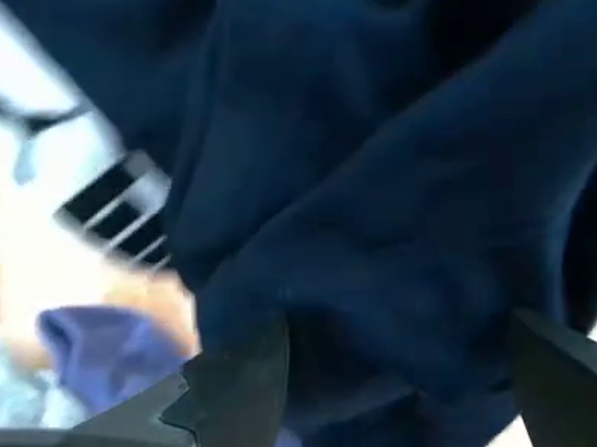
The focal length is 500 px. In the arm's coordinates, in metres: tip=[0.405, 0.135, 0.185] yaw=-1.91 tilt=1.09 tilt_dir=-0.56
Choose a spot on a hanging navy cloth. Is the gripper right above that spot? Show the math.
Hanging navy cloth: at (405, 275)
Going straight down, the gripper lands at: (398, 330)
Gap right in the picture: about -0.006 m
Gap up in the picture: about 0.002 m
Picture right, in the arm's axes = (cos(yaw), sin(yaw)) = (cos(-1.91), sin(-1.91)) = (-0.333, -0.943)
Picture up, in the arm's axes = (-sin(yaw), cos(yaw)) = (0.943, -0.333)
Move = gap right * picture right + gap up * picture up = -0.006 * (-0.333, -0.943) + 0.002 * (0.943, -0.333) = (0.004, 0.005) m
Goal = tip + move = (0.405, 0.135) + (0.004, 0.005) = (0.409, 0.140) m
Length of the move = sqrt(0.004^2 + 0.005^2) = 0.006 m
Lined up (within 0.02 m)? 0.006 < 0.02, so yes
